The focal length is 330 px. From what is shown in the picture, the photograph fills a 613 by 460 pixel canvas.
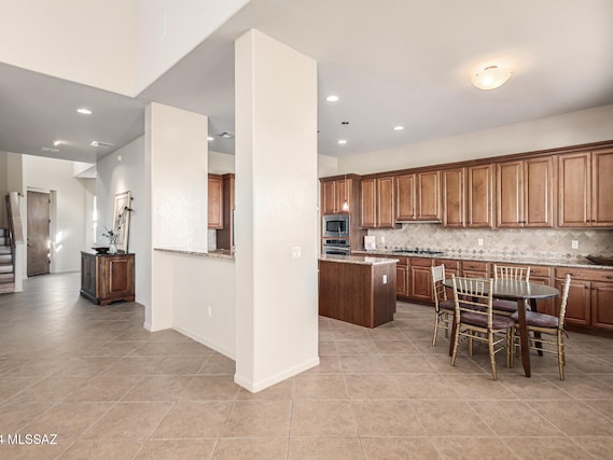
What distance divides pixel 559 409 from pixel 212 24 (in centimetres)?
405

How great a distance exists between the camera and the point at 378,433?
2.18 m

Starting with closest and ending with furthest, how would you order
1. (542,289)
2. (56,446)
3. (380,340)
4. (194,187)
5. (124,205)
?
1. (56,446)
2. (542,289)
3. (380,340)
4. (194,187)
5. (124,205)

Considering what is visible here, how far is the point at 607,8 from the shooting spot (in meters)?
2.50

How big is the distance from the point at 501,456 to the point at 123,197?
6624 mm

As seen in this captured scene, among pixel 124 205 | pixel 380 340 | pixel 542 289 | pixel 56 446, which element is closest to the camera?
pixel 56 446

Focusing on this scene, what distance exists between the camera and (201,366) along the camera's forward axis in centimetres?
323

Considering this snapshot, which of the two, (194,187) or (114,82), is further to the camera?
(194,187)

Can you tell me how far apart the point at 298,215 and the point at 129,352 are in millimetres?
2401

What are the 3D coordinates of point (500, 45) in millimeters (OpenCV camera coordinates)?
(1788, -1697, 3020)

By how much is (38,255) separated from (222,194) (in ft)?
24.0

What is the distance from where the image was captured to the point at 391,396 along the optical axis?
2633mm

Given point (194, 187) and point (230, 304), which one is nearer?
point (230, 304)

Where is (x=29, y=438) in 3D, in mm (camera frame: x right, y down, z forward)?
(-1793, 1354, 2151)

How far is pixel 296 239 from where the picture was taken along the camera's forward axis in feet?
10.1

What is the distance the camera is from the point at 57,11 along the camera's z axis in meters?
3.62

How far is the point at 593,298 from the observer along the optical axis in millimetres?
4055

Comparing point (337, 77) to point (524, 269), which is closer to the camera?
point (337, 77)

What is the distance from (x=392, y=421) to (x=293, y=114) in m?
2.61

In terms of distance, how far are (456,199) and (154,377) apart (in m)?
5.13

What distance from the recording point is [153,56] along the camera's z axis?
3624 mm

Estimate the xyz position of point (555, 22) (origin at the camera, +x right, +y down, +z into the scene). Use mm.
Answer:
(2030, -1695, 2668)

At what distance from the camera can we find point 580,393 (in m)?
2.66
